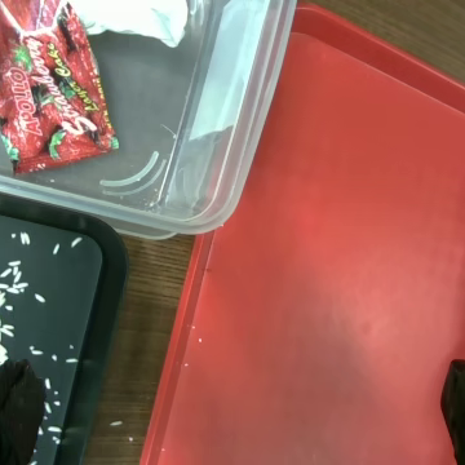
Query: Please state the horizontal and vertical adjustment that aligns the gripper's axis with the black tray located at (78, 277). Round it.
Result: left: 9cm, down: 6cm
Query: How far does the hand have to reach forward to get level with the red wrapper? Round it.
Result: 16cm
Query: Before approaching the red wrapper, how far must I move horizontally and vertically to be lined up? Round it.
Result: left: 10cm, up: 5cm
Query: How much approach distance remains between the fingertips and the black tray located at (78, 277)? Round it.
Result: 13cm
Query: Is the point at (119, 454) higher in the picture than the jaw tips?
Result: no
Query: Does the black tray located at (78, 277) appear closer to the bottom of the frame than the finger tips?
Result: no
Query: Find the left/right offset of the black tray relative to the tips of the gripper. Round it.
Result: left: 9cm
